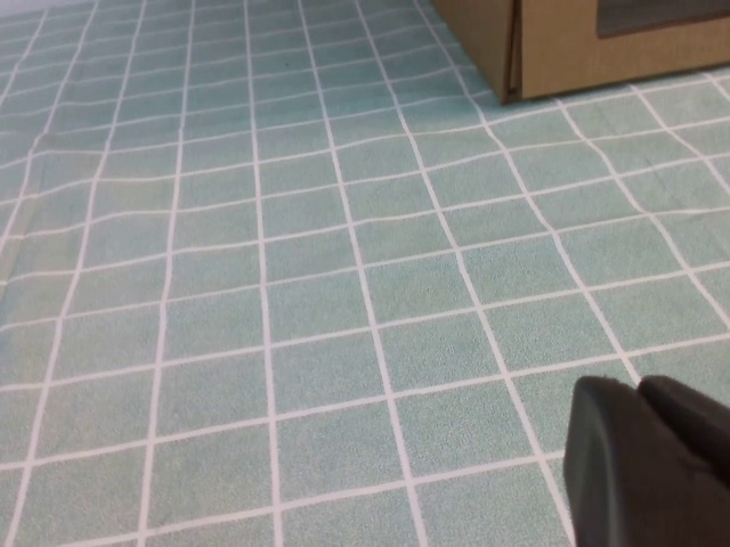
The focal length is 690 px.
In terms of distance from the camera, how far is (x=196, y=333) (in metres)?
0.311

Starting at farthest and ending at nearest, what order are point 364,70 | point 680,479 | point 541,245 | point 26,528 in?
point 364,70, point 541,245, point 26,528, point 680,479

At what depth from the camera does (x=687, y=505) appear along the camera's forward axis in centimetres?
7.5

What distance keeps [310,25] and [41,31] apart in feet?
0.821

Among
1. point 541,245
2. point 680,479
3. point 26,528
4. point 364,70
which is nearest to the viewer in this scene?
point 680,479

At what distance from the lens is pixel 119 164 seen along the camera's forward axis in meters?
0.429

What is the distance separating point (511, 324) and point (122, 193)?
240 millimetres

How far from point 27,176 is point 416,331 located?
0.912ft

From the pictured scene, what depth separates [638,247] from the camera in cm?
32.3

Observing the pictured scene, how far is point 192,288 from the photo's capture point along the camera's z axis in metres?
0.334

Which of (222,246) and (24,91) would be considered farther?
(24,91)

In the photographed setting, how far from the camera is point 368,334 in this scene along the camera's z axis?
0.299m

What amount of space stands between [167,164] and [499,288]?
224 millimetres

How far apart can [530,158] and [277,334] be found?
18.1 cm

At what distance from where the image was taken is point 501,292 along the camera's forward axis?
1.017ft

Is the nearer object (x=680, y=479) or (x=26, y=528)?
(x=680, y=479)

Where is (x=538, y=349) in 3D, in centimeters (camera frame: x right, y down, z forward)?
(7.4, 2.7, 28.3)

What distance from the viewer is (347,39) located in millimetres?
536

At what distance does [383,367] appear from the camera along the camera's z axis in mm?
284

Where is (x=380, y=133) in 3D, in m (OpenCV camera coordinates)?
(0.014, -0.092, 0.425)

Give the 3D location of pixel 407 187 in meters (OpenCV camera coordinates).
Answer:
(0.027, -0.052, 0.379)

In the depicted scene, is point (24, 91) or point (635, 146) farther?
point (24, 91)

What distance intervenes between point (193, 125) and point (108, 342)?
196mm
